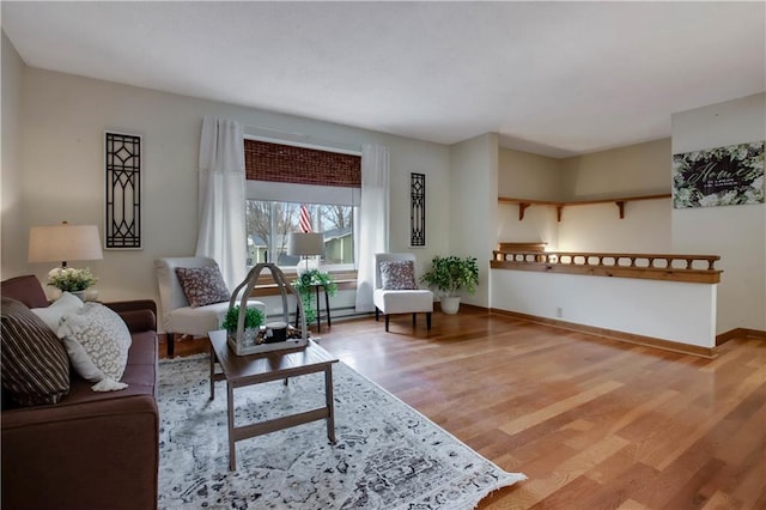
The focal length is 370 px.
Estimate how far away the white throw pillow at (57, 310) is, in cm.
184.3
